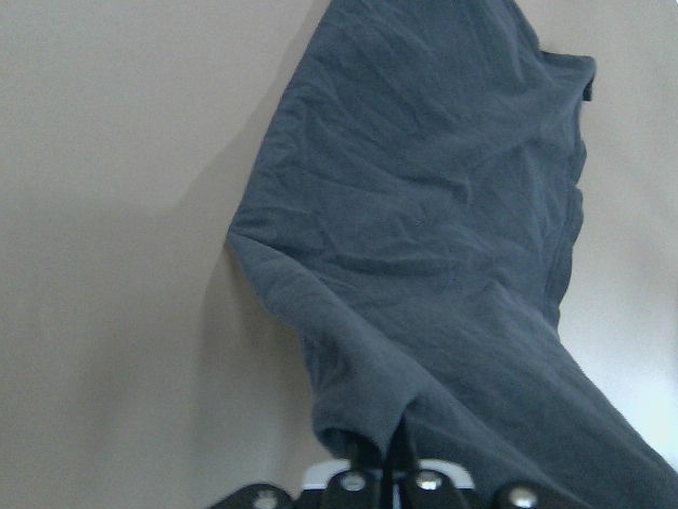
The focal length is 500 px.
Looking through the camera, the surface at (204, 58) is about 28.6cm away.
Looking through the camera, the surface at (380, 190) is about 34.8cm away.
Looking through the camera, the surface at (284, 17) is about 32.3cm away.
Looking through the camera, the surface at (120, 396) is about 25.0cm away.
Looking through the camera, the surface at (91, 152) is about 24.7cm away.
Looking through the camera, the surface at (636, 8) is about 70.5cm away.
